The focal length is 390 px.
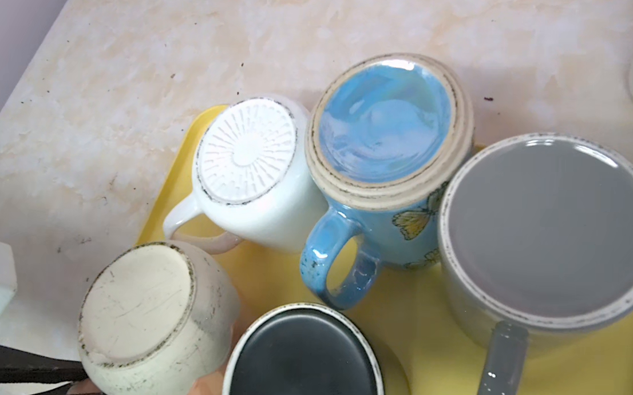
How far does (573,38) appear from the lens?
0.30 metres

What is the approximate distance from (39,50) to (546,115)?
67.0cm

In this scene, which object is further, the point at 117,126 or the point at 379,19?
the point at 117,126

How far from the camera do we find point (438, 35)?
0.35 metres

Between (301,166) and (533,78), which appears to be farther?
(533,78)

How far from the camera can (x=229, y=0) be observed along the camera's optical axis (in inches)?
18.36

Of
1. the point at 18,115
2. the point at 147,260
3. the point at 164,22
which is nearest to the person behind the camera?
the point at 147,260

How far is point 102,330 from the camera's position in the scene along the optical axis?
20.2 cm

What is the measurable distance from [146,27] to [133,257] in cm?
38.4

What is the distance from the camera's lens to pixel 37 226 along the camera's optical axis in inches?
16.91

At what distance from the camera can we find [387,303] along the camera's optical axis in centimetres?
26.8

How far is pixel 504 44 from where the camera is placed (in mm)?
322

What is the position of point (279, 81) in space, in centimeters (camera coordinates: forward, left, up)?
(39.0, 3.8, 10.7)

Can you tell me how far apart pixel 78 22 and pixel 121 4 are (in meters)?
0.08

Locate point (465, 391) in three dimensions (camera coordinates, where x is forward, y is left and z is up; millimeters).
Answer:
(232, -91, -112)

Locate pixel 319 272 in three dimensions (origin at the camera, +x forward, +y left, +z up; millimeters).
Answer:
(197, -1, -37)

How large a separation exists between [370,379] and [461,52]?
268mm

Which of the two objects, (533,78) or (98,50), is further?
(98,50)

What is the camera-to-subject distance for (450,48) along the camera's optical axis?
0.34m

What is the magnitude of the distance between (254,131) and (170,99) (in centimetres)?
22.7

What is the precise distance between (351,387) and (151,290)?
119 mm

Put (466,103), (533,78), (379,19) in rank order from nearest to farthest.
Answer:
1. (466,103)
2. (533,78)
3. (379,19)

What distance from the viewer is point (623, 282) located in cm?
13.5
